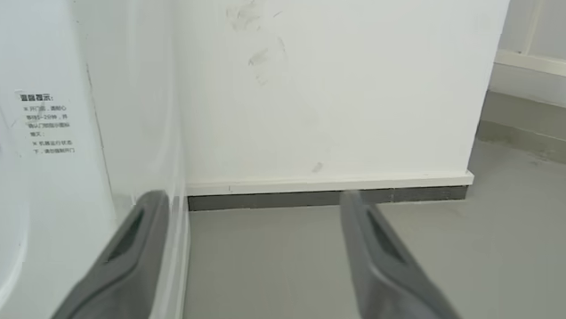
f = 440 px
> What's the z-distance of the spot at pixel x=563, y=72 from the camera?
1483 millimeters
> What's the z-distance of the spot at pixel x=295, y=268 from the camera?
905 millimeters
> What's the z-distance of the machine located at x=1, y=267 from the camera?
384 millimeters
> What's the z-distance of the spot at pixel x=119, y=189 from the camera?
369 millimeters
